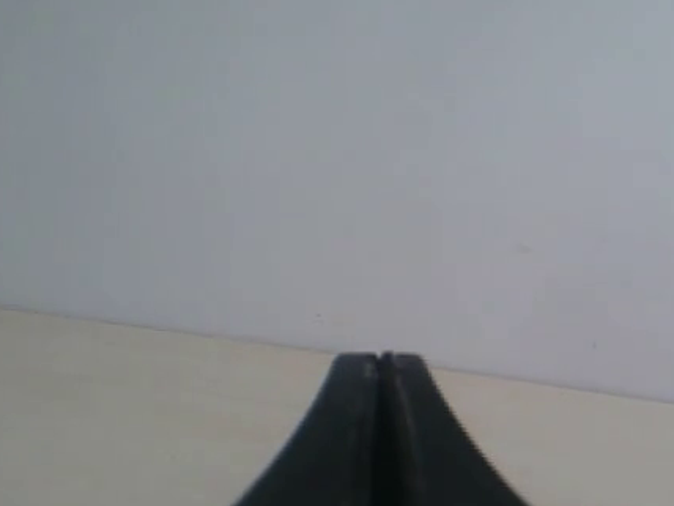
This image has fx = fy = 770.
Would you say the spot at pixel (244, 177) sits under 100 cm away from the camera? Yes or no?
yes
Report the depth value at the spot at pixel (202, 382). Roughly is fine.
The spot at pixel (202, 382) sits about 64 cm away.
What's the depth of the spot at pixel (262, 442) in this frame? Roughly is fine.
Roughly 57 cm.
